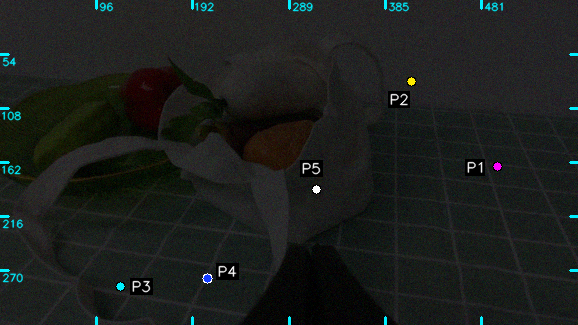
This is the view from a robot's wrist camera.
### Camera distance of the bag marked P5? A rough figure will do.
The camera is 32 centimeters from the bag marked P5.

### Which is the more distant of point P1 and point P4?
Point P1 is deeper.

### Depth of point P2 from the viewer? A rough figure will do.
I'd estimate 56 centimeters.

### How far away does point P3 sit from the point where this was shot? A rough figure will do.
I'd say 31 centimeters.

